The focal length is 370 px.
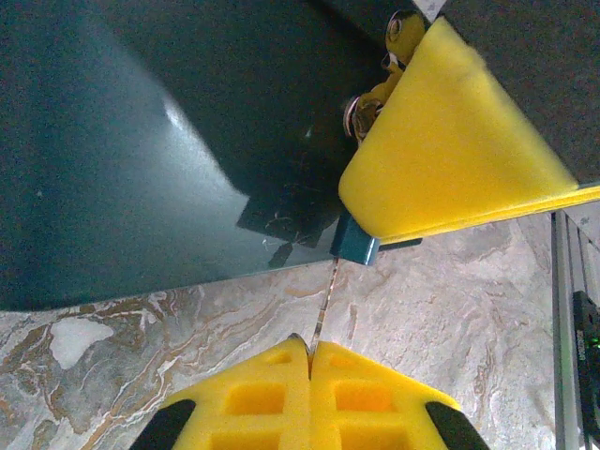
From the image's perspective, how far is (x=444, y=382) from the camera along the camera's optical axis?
25.0cm

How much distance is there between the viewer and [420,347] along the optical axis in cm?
25.4

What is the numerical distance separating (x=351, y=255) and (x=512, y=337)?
0.310m

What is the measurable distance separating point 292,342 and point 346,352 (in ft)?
0.044

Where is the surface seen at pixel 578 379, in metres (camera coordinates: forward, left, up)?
(0.356, -0.269, -0.150)

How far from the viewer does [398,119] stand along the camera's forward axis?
6.7cm

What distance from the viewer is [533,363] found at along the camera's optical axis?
326 mm

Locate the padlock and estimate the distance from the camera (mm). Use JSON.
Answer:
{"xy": [355, 246], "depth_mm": 88}

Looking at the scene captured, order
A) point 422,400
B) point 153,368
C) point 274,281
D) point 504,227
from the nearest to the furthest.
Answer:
point 422,400
point 153,368
point 274,281
point 504,227

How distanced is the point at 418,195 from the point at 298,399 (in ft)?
0.143

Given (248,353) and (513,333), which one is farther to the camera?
(513,333)

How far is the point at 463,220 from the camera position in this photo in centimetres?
6.8

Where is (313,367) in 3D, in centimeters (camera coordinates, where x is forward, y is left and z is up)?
(7.5, -0.2, -2.9)

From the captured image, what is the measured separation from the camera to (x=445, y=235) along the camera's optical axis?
0.352 meters

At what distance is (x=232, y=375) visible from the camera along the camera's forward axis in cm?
7.3

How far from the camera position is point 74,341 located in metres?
0.144

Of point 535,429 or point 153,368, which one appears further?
point 535,429

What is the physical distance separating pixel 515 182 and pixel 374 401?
1.90 inches

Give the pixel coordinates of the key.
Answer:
[405,37]
